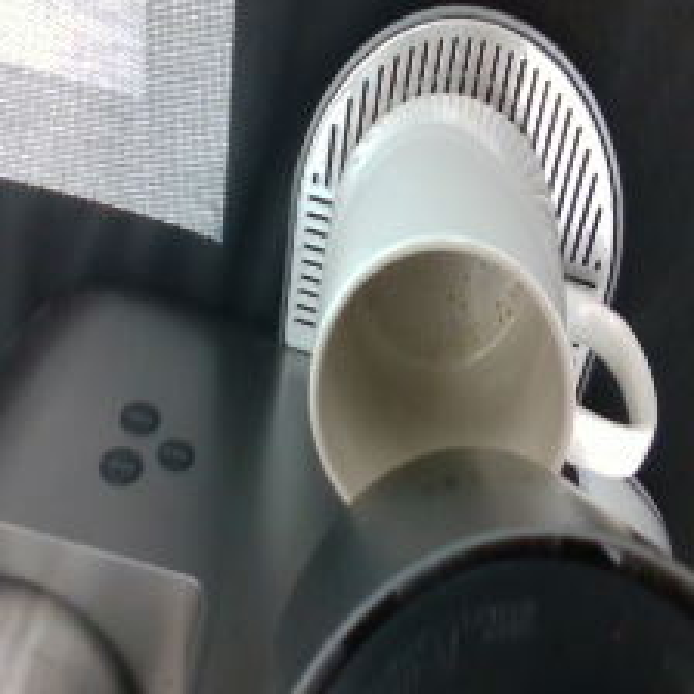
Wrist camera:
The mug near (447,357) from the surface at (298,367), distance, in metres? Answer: 0.072
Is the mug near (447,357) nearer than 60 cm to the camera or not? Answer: yes
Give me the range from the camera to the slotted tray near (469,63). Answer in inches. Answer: 12.5
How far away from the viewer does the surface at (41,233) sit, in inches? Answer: 15.5
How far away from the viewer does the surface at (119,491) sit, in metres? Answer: 0.301
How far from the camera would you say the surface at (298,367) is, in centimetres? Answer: 37.1
